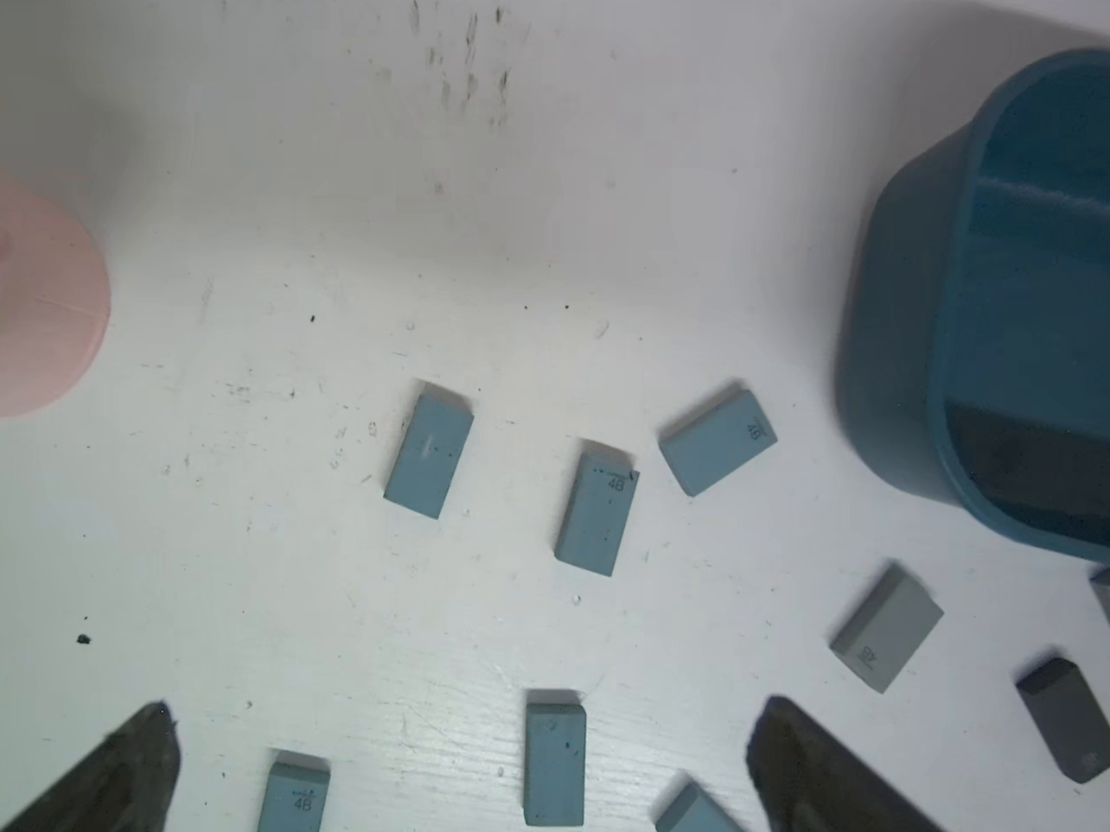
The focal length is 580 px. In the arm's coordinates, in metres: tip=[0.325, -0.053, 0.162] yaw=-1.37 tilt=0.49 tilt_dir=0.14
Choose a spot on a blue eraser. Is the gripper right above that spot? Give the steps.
Blue eraser: at (729, 436)
Going straight down, the gripper lands at: (458, 534)
Offset right in the picture ≈ 0.117 m
Offset up in the picture ≈ 0.040 m
Picture right, in the arm's axes = (cos(yaw), sin(yaw)) = (cos(-1.37), sin(-1.37)) = (0.199, -0.980)
Picture up, in the arm's axes = (-sin(yaw), cos(yaw)) = (0.980, 0.199)
Move = offset right × picture right + offset up × picture up = 0.117 × (0.199, -0.980) + 0.040 × (0.980, 0.199) = (0.062, -0.107) m
Goal = tip + move = (0.325, -0.053) + (0.062, -0.107) = (0.387, -0.160) m
Distance to move = √(0.062² + (-0.107)²) = 0.124 m
Lined up (within 0.02 m)? 0.124 ≥ 0.02, so no
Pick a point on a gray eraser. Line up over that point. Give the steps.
Gray eraser: at (896, 616)
Going straight down, the gripper lands at: (458, 534)
Offset right in the picture ≈ 0.191 m
Offset up in the picture ≈ -0.033 m
Picture right, in the arm's axes = (cos(yaw), sin(yaw)) = (cos(-1.37), sin(-1.37)) = (0.199, -0.980)
Picture up, in the arm's axes = (-sin(yaw), cos(yaw)) = (0.980, 0.199)
Move = offset right × picture right + offset up × picture up = 0.191 × (0.199, -0.980) + (-0.033) × (0.980, 0.199) = (0.006, -0.194) m
Goal = tip + move = (0.325, -0.053) + (0.006, -0.194) = (0.331, -0.247) m
Distance to move = √(0.006² + (-0.194)²) = 0.194 m
Already lined up (within 0.02 m)? 0.194 ≥ 0.02, so no
